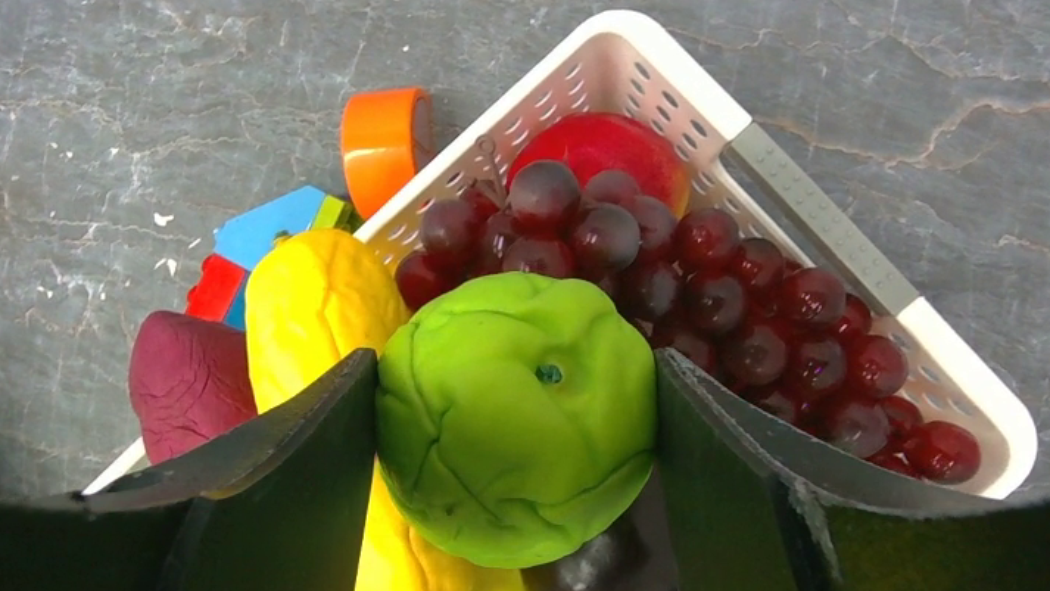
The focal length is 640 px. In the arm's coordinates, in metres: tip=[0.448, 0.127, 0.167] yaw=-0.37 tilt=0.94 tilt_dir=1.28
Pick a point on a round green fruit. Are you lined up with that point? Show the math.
Round green fruit: at (516, 397)
Going straight down, the gripper lands at: (517, 359)
Offset right in the picture ≈ 0.003 m
Offset up in the picture ≈ -0.005 m
Picture right, in the arm's axes = (cos(yaw), sin(yaw)) = (cos(-0.37), sin(-0.37)) = (0.932, -0.362)
Picture up, in the arm's axes = (-sin(yaw), cos(yaw)) = (0.362, 0.932)
Move = offset right × picture right + offset up × picture up = 0.003 × (0.932, -0.362) + (-0.005) × (0.362, 0.932) = (0.001, -0.006) m
New position = tip + move = (0.448, 0.127) + (0.001, -0.006) = (0.449, 0.121) m
Length of the move = √(0.001² + (-0.006)²) = 0.006 m
Lined up (within 0.02 m)? 0.006 < 0.02, so yes
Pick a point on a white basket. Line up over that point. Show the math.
White basket: at (620, 68)
Going straight down, the gripper lands at: (517, 359)
Offset right in the picture ≈ 0.028 m
Offset up in the picture ≈ 0.104 m
Picture right, in the arm's axes = (cos(yaw), sin(yaw)) = (cos(-0.37), sin(-0.37)) = (0.932, -0.362)
Picture up, in the arm's axes = (-sin(yaw), cos(yaw)) = (0.362, 0.932)
Move = offset right × picture right + offset up × picture up = 0.028 × (0.932, -0.362) + 0.104 × (0.362, 0.932) = (0.064, 0.087) m
New position = tip + move = (0.448, 0.127) + (0.064, 0.087) = (0.512, 0.214) m
Length of the move = √(0.064² + 0.087²) = 0.108 m
Already lined up (within 0.02 m)? 0.108 ≥ 0.02, so no
